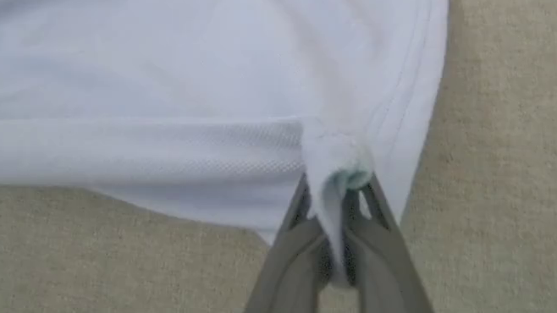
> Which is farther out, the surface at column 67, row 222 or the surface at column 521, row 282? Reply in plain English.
It would be the surface at column 67, row 222.
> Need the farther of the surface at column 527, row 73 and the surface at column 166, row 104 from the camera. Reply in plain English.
The surface at column 166, row 104, by depth.
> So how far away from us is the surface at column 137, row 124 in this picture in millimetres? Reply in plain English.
I'd estimate 221 millimetres.
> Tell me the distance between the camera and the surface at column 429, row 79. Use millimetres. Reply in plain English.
199 millimetres from the camera.
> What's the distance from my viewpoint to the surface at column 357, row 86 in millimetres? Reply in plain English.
Roughly 207 millimetres.
